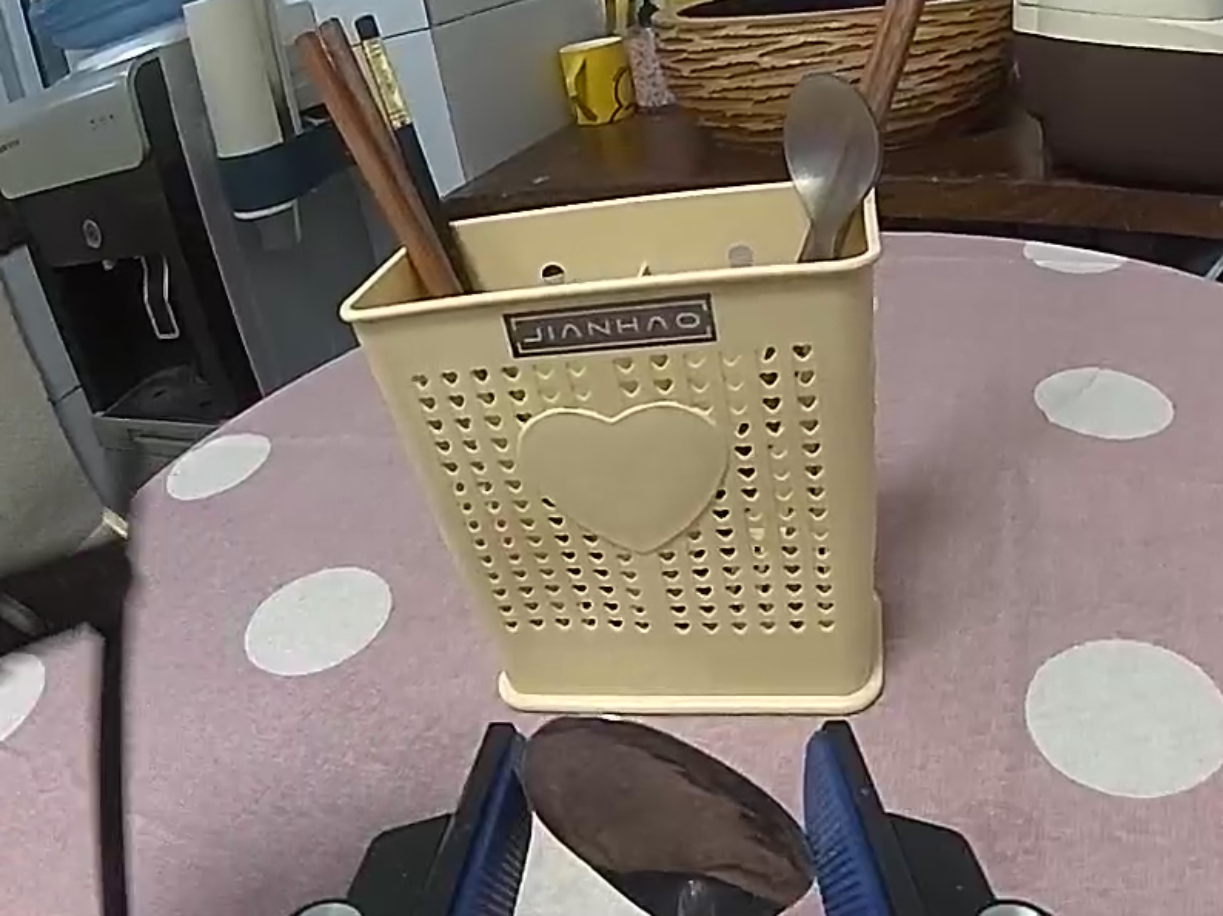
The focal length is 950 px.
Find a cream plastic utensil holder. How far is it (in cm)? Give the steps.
Location: (636, 436)
Edge pixels: (406, 451), (872, 447)
Size in the image = √((872 - 406)² + (451 - 447)²) = 466 px
Physical size ≈ 13.0 cm
Distance from the camera = focal length · physical size / size in the image = 950 · 13.0 / 466 = 26.5 cm
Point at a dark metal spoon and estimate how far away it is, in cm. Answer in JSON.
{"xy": [670, 824], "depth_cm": 11.5}
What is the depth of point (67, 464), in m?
1.048
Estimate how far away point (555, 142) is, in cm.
108.5
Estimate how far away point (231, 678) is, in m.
0.363
